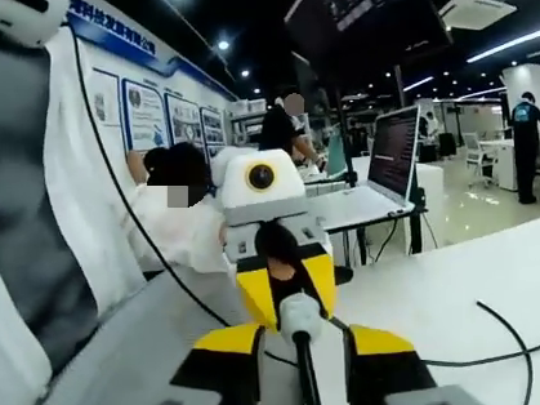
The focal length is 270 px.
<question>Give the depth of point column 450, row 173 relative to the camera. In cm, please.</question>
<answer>405.5</answer>
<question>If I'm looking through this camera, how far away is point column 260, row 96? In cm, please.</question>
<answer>443.3</answer>
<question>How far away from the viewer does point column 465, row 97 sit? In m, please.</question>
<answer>4.140</answer>
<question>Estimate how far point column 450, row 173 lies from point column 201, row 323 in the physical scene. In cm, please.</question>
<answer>503.3</answer>
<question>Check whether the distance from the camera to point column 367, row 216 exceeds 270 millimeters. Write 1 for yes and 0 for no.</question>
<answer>1</answer>
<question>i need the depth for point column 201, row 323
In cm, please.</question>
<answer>29.2</answer>
